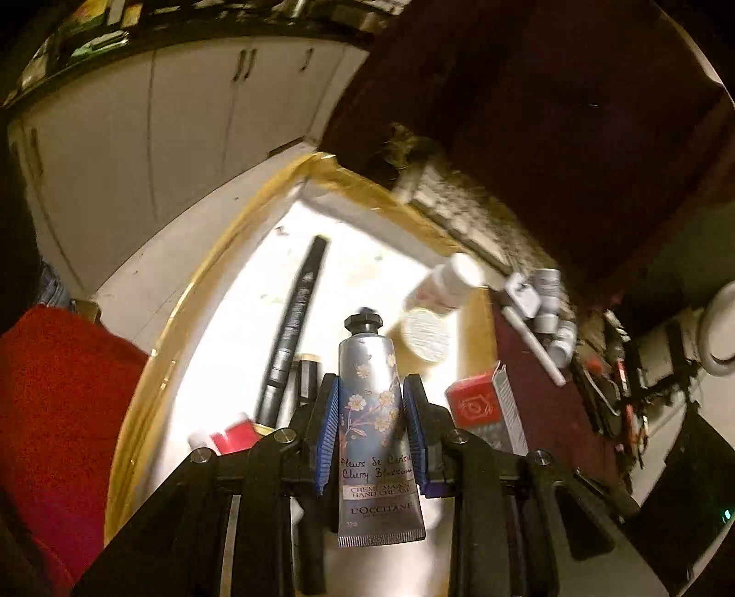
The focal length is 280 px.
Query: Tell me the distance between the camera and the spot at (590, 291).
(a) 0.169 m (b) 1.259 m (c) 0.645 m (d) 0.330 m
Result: (d)
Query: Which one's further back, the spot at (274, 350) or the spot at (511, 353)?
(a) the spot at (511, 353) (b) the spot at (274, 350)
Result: (a)
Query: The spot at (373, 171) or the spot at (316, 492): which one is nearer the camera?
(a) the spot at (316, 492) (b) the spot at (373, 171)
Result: (a)
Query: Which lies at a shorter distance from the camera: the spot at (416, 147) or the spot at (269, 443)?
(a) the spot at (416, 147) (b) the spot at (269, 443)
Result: (b)
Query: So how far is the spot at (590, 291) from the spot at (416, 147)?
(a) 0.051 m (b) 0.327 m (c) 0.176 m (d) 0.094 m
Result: (b)
